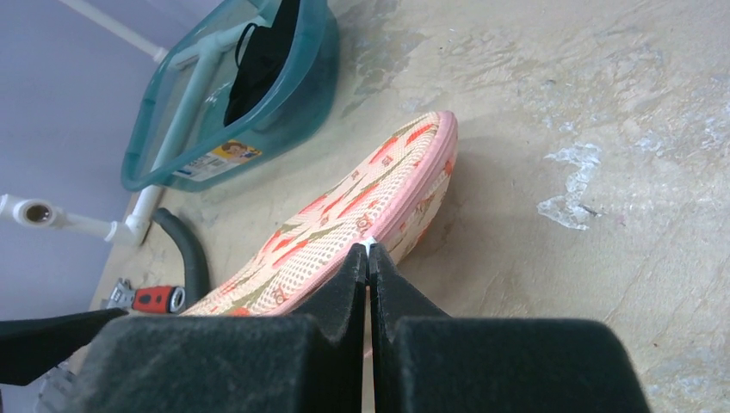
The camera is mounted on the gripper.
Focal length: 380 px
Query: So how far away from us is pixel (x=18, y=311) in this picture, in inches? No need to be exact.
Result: 24 in
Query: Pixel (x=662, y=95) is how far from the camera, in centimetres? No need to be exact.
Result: 22 cm
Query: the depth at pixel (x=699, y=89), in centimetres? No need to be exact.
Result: 21 cm
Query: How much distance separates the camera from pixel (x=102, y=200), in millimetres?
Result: 706 mm
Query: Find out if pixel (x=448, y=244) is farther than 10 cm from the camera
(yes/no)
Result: Yes
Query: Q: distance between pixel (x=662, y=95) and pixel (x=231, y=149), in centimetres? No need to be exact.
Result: 38 cm
